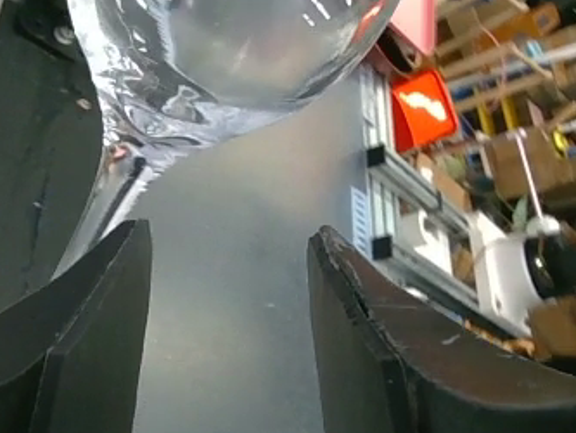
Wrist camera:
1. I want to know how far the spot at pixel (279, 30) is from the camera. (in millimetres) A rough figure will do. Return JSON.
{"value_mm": 136}
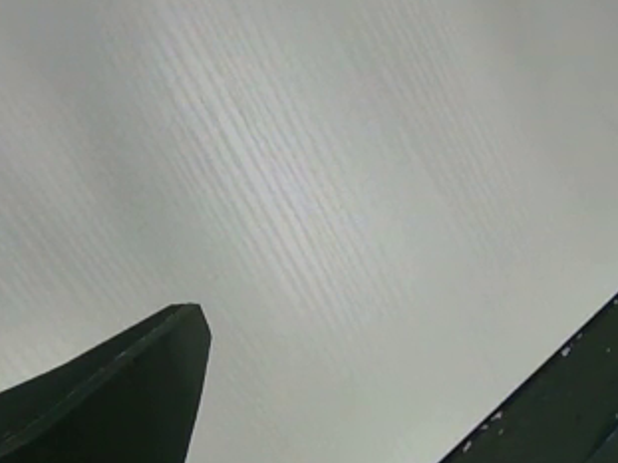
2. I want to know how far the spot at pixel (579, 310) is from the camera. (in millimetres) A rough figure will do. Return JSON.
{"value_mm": 410}
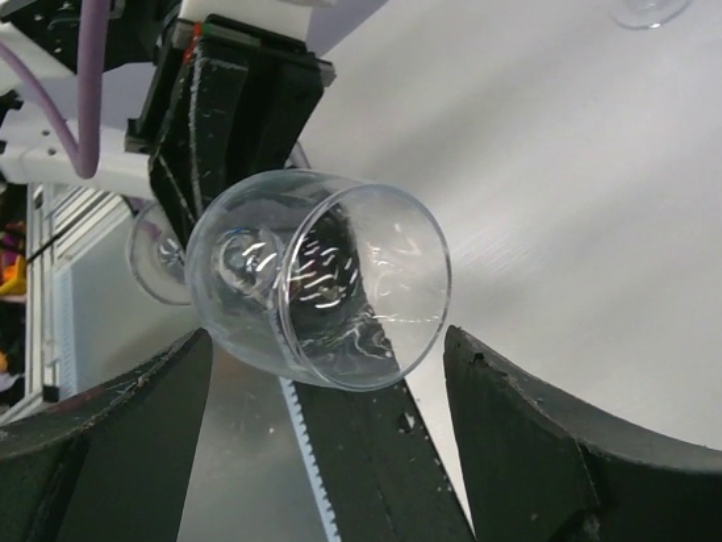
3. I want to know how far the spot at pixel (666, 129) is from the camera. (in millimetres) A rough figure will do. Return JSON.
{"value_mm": 452}
